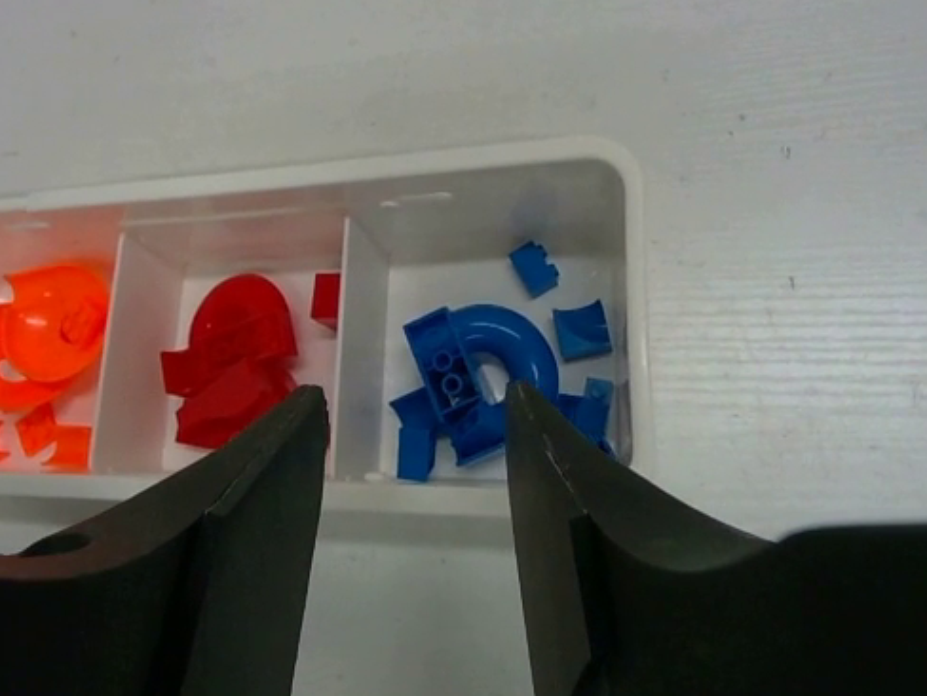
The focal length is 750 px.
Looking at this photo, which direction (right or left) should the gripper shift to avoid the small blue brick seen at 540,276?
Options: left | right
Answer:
left
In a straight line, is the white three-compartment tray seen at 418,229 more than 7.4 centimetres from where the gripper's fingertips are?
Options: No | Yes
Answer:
Yes
